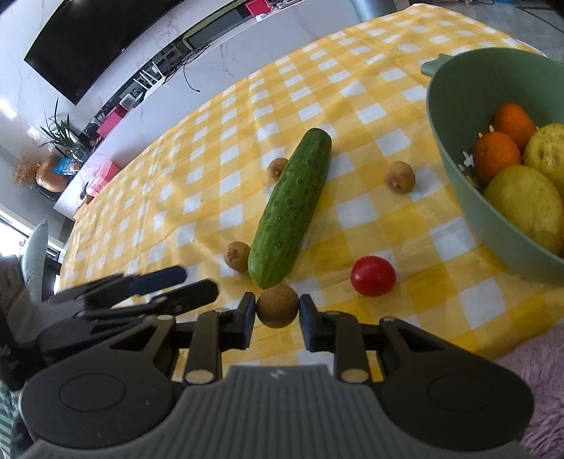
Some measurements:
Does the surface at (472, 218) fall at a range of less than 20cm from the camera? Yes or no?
yes
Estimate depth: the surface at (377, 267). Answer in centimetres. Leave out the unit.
16.3
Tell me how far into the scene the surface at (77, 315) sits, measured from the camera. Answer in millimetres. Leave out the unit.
143
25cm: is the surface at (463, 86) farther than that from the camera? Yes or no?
no
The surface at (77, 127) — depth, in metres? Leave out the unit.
1.615
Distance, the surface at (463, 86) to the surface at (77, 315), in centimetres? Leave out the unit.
33.6
